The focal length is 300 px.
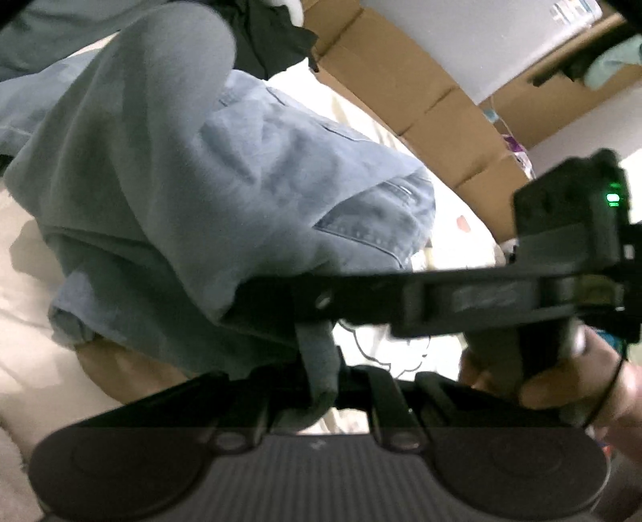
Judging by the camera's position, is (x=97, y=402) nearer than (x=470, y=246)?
Yes

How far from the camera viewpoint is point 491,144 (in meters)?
0.597

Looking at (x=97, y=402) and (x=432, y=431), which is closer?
(x=432, y=431)

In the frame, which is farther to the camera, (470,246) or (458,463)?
(470,246)

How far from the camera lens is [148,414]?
6.1 centimetres

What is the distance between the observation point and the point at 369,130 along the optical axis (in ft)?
1.811

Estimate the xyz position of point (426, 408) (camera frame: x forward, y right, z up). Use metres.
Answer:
(0.075, 0.031, -0.038)

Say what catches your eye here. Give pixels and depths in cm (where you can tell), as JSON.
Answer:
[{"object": "printed sheet", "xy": [24, 281]}, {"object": "jeans", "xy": [249, 189]}, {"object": "cardboard boxes", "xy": [401, 92], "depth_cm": 60.0}]

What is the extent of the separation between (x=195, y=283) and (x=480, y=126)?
746mm

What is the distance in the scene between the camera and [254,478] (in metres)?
0.045

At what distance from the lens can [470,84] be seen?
0.569 metres

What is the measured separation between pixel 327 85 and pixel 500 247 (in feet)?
2.161

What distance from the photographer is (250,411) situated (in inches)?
2.71

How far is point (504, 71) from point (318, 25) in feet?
1.583

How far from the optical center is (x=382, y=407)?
0.072 metres

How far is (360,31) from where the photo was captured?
510mm

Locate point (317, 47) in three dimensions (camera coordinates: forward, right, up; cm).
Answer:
(57.3, -0.6, 56.8)

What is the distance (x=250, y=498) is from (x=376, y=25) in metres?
0.776
